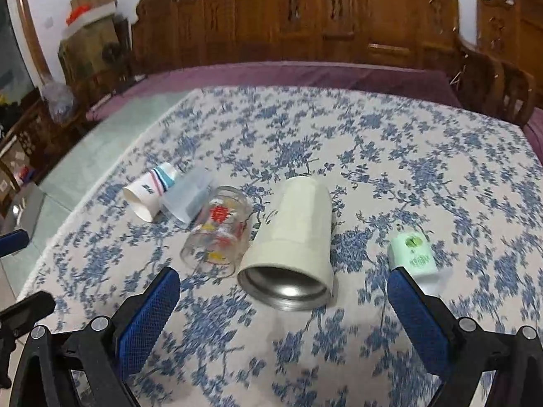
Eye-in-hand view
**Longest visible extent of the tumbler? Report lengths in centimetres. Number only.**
13.9

